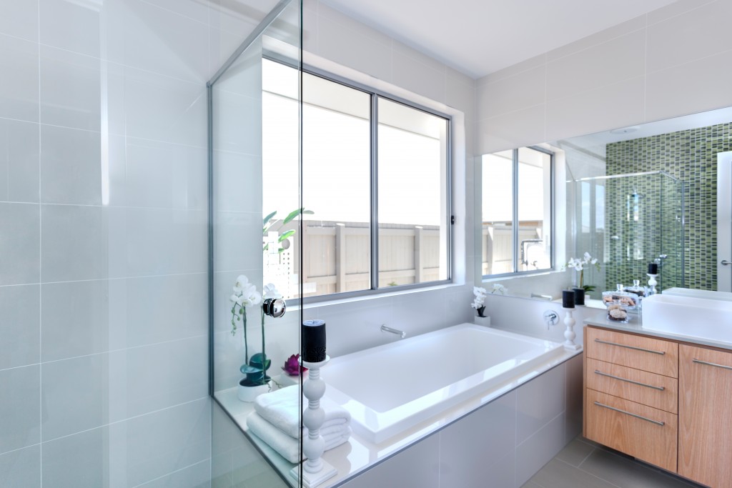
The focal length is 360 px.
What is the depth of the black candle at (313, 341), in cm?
118.3
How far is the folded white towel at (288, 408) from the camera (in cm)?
118.2
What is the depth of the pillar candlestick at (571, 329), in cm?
251.4
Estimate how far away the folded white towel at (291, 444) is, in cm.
119.6
